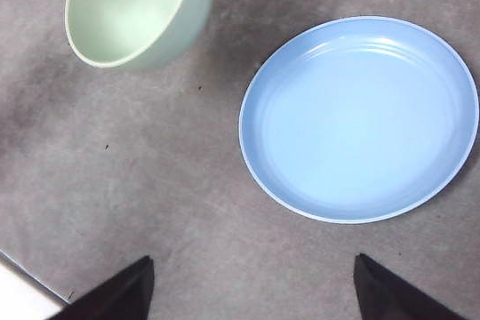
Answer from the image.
Going by the picture, should the plate seen at (359, 120) be shifted left or right to make it more off-centre? right
Which half of the frame is the better place to drop a tool that must not touch the part of the plate seen at (359, 120), left or right? left
